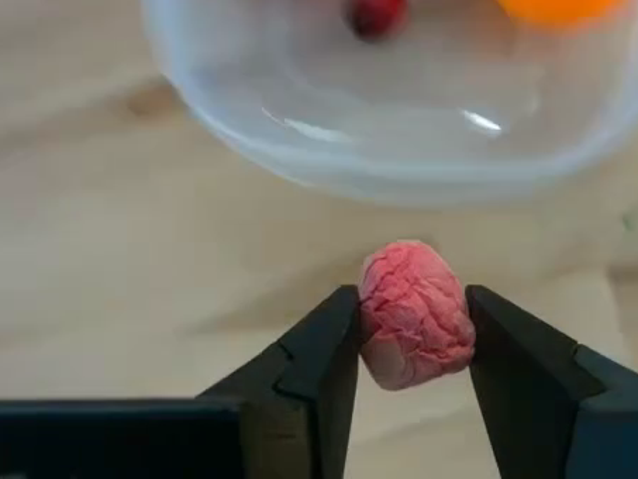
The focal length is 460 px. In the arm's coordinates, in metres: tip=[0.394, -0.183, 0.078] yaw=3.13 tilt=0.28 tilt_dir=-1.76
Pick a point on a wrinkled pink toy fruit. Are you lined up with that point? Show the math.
Wrinkled pink toy fruit: at (414, 289)
Where the gripper would land: (420, 309)
Offset right in the picture ~ -0.003 m
Offset up in the picture ~ 0.007 m
Picture right, in the arm's axes = (cos(yaw), sin(yaw)) = (cos(3.13), sin(3.13)) = (-1.000, 0.012)
Picture up, in the arm's axes = (-sin(yaw), cos(yaw)) = (-0.012, -1.000)
Move = offset right * picture right + offset up * picture up = -0.003 * (-1.000, 0.012) + 0.007 * (-0.012, -1.000) = (0.003, -0.007) m
New position = tip + move = (0.394, -0.183) + (0.003, -0.007) = (0.397, -0.190) m
Length of the move = sqrt(0.003**2 + (-0.007)**2) = 0.008 m
Lined up (within 0.02 m)? 0.008 < 0.02, so yes
